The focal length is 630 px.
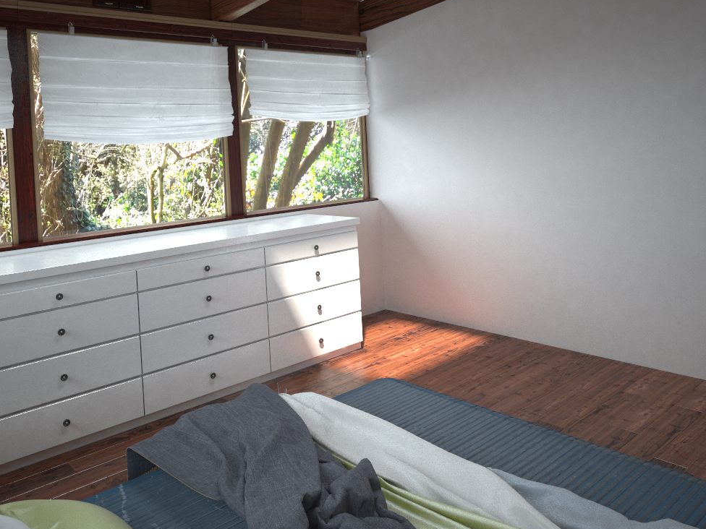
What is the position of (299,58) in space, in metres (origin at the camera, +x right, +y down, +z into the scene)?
(-0.40, -1.52, 4.51)

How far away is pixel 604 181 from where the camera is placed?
3.77m

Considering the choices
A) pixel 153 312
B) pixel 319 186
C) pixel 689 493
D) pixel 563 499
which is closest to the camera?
pixel 563 499

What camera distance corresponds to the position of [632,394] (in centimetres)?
346

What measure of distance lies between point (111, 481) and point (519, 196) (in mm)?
2870

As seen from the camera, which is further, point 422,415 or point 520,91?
point 520,91

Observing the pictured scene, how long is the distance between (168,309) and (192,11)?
204 centimetres

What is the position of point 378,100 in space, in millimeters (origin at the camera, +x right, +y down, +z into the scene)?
(211, -1323, 5000)

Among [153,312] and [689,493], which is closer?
[689,493]

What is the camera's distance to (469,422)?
253 cm

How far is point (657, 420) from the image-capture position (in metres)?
3.16

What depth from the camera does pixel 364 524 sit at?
1.64 meters

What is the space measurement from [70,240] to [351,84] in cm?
243

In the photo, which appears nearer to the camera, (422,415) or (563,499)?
(563,499)

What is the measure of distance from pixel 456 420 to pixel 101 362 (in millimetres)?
1725

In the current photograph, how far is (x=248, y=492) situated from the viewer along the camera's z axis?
6.04 feet

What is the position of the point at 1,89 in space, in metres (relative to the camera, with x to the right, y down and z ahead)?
(-1.86, -0.92, 3.21)

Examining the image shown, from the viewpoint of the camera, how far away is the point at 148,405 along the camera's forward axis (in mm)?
3366

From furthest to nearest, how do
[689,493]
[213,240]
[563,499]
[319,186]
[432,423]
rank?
[319,186] > [213,240] > [432,423] > [689,493] > [563,499]

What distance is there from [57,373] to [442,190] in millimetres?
2819

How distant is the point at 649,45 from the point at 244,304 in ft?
8.93

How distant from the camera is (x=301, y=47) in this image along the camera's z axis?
461 centimetres

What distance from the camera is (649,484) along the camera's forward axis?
6.75ft
